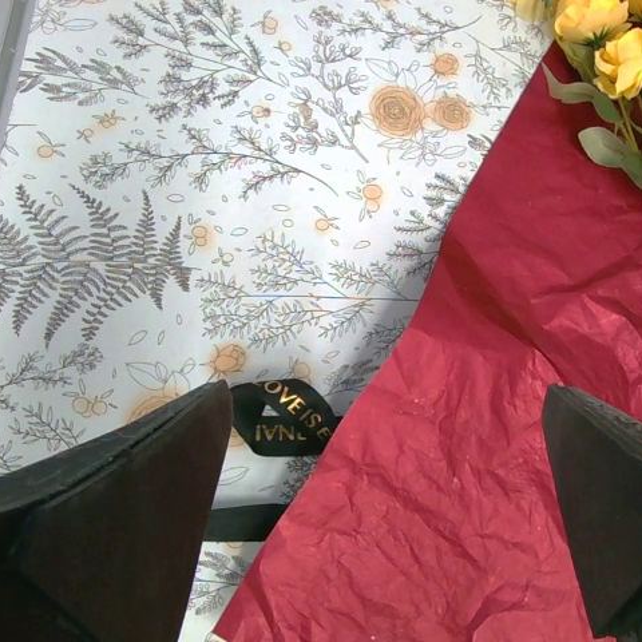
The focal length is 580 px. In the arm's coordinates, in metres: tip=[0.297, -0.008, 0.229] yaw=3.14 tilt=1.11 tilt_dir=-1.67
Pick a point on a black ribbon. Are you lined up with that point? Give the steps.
Black ribbon: pixel (290, 434)
Spot straight below the gripper: (322, 432)
Offset right in the image: about -0.019 m
Offset up in the image: about 0.000 m
Image right, in the arm's axes = (cos(yaw), sin(yaw)) = (cos(3.14), sin(3.14)) = (-1.000, 0.002)
Image up, in the arm's axes = (-sin(yaw), cos(yaw)) = (-0.002, -1.000)
Move = offset right * image right + offset up * image up = -0.019 * (-1.000, 0.002) + 0.000 * (-0.002, -1.000) = (0.019, 0.000) m
Goal = tip + move = (0.297, -0.008) + (0.019, 0.000) = (0.316, -0.008) m
Distance to move = sqrt(0.019^2 + 0.000^2) = 0.019 m
Lined up (within 0.02 m)? 0.019 < 0.02, so yes
